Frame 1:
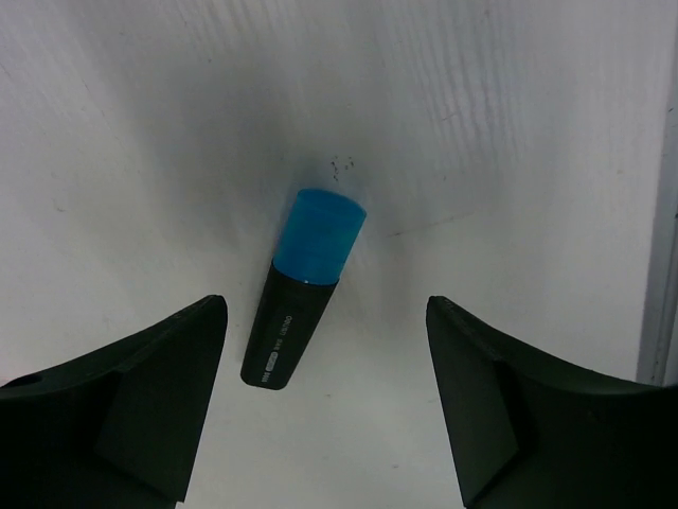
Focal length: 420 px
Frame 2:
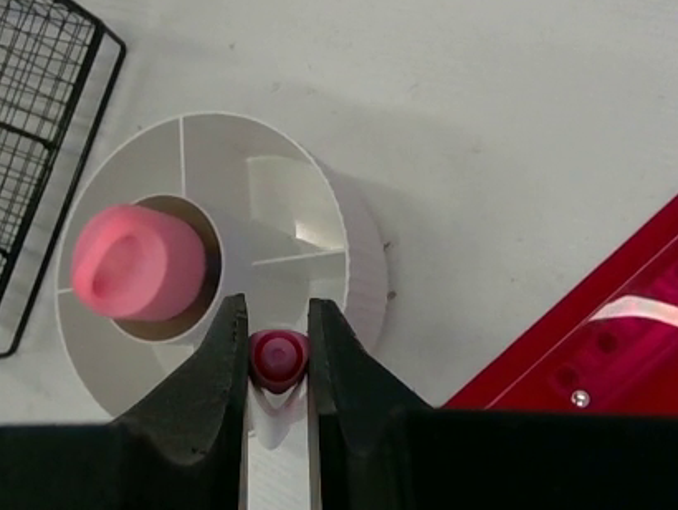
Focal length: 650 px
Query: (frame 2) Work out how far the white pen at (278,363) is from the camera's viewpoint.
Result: 12.1 cm
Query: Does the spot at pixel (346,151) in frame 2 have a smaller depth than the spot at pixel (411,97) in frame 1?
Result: nope
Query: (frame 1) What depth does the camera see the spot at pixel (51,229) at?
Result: 15.9 cm
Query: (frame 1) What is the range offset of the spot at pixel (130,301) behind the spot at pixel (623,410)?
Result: 13.5 cm
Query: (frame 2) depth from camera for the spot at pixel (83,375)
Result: 29.6 cm
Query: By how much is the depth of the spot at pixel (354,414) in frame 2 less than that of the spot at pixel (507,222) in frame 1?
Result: 8.5 cm
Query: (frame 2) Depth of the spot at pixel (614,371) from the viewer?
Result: 30.6 cm
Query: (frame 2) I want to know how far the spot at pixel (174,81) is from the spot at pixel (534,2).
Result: 22.1 cm
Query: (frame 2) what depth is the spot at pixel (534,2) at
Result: 34.4 cm
